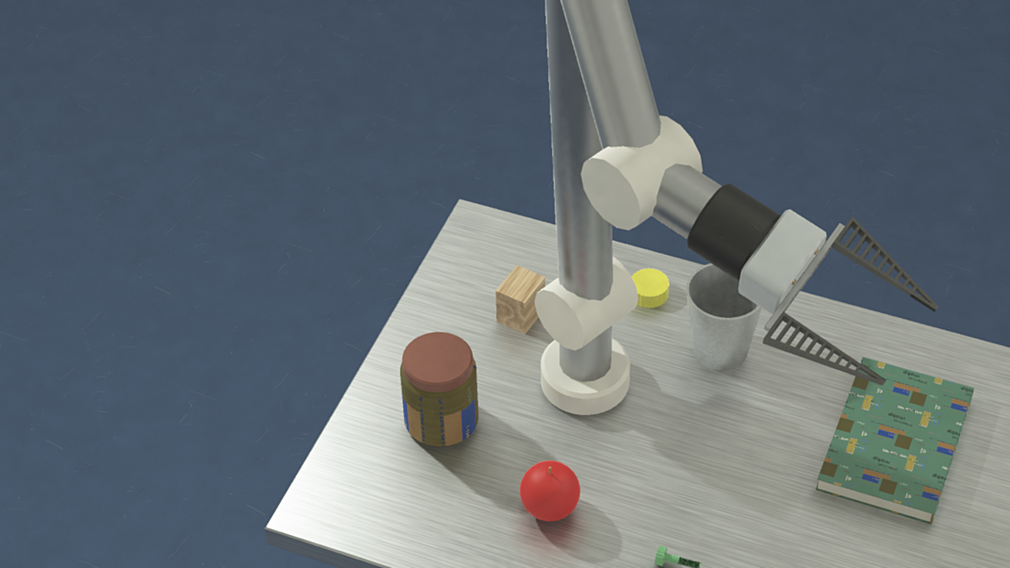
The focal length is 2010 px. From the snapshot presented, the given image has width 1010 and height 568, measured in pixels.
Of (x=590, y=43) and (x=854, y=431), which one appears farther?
(x=854, y=431)

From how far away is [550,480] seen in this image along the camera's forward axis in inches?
79.37

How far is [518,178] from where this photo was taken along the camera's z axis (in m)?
3.647

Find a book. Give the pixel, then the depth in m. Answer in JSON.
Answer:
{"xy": [895, 441], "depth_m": 2.090}

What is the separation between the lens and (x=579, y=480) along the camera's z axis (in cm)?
208.6

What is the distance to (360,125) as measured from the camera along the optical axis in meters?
3.752

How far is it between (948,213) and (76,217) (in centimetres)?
155.7

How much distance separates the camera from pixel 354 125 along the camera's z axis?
147.80 inches

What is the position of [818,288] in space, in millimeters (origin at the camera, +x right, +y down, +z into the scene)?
(539, 7, 3448)

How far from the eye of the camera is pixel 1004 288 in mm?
3440

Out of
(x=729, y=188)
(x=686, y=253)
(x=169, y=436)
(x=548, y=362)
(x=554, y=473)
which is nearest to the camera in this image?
(x=729, y=188)

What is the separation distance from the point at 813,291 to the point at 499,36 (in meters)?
0.877

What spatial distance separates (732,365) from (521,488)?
11.76 inches

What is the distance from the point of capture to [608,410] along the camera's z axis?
84.62 inches

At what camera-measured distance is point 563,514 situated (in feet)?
6.646

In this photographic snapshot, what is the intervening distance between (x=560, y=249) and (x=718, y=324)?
0.701 feet

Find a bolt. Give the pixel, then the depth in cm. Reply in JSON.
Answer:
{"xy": [673, 558], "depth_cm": 200.1}

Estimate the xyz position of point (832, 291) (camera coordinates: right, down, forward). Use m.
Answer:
(0.562, 0.013, 3.442)

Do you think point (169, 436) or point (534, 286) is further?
point (169, 436)
